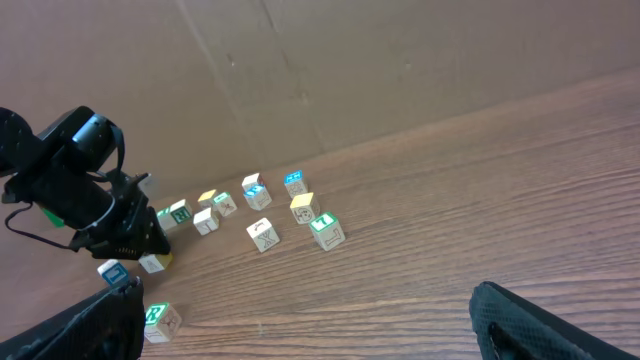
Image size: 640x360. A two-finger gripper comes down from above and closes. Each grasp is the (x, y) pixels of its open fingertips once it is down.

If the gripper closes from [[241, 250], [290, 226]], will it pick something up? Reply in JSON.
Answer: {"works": true}

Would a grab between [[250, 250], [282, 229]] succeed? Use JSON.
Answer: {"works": true}

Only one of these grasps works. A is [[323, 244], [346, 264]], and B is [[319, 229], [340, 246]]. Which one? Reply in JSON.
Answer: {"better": "B", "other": "finger_hits_object"}

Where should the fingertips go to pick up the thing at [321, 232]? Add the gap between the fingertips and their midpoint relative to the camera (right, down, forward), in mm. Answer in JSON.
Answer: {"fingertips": [[305, 252], [352, 222]], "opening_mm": 69, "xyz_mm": [15, 72, 400]}

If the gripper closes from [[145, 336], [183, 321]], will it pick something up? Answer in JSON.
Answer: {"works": true}

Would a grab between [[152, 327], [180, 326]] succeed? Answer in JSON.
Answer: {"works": true}

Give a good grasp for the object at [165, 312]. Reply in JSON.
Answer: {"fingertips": [[147, 327], [189, 322]]}

